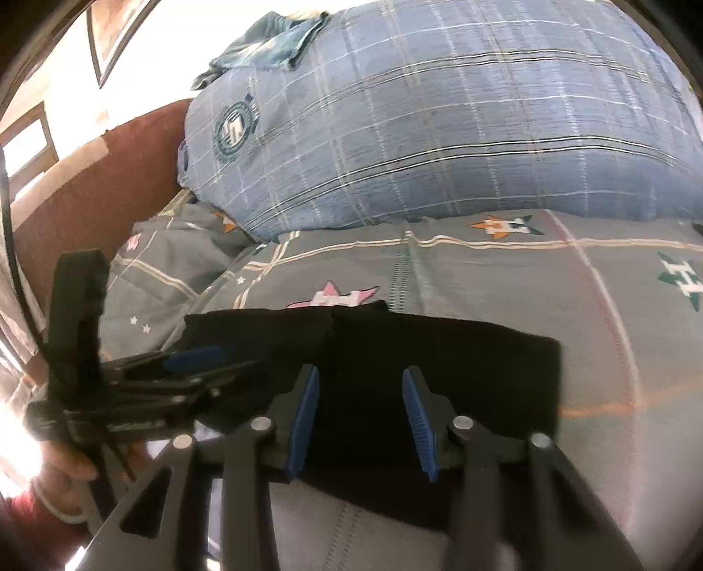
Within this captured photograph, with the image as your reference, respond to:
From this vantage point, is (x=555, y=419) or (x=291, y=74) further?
(x=291, y=74)

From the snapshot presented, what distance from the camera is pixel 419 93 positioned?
12.53 inches

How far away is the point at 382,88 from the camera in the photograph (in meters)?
0.335

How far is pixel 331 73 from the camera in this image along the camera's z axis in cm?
34.7

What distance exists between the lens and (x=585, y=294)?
180 millimetres

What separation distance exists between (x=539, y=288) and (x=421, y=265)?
0.413 feet

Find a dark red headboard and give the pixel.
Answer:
[96, 193]

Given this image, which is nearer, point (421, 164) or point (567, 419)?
point (567, 419)

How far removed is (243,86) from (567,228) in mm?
656

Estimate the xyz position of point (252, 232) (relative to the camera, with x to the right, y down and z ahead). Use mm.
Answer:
(-232, -157, 559)

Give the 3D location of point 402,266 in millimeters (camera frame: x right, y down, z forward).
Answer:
(50, -41, 300)

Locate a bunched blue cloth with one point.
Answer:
[269, 42]

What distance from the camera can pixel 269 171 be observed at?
0.471 metres

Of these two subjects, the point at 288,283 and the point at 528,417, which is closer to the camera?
the point at 528,417

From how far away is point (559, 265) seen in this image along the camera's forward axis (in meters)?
0.218

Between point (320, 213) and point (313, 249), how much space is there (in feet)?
0.301

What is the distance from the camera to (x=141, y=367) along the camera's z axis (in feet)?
0.515

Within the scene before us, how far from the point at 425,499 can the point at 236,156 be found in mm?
640

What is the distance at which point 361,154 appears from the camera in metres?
0.397
